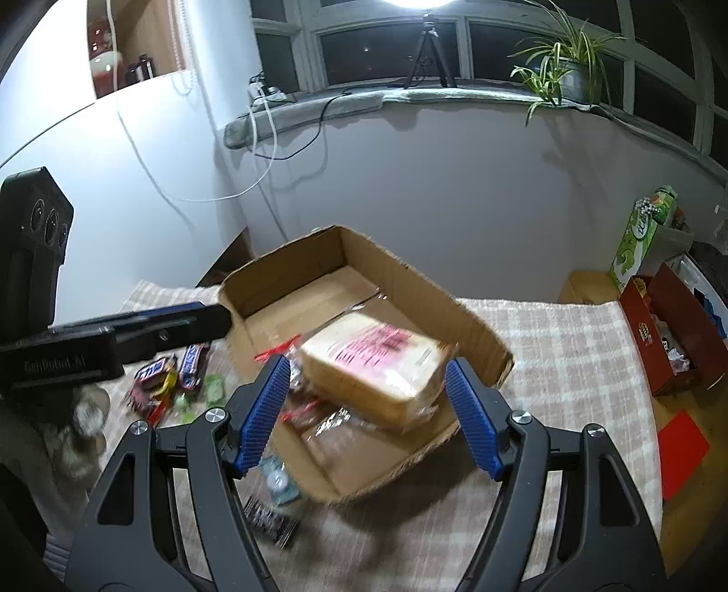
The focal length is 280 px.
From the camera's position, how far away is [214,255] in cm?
66.9

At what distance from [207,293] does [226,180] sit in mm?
463

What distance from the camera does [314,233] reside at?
322 mm

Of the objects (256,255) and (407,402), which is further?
(256,255)

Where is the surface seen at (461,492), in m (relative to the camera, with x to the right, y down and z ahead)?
(0.071, 0.152, 0.158)

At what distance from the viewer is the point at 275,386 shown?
99mm

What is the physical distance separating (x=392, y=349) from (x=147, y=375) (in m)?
0.292

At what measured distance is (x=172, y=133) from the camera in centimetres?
45.3

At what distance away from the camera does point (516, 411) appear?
0.073 m

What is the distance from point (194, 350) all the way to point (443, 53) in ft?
2.246

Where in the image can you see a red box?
(674,337)

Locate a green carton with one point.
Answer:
(637, 242)

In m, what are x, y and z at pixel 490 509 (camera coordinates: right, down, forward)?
(0.091, 0.162, 0.141)

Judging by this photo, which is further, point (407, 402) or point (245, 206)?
point (245, 206)

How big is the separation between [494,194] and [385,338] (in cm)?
50.3

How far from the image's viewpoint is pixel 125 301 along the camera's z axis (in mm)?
385

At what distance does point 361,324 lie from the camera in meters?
0.241

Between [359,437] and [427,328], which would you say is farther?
[427,328]

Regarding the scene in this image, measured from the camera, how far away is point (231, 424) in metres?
0.070
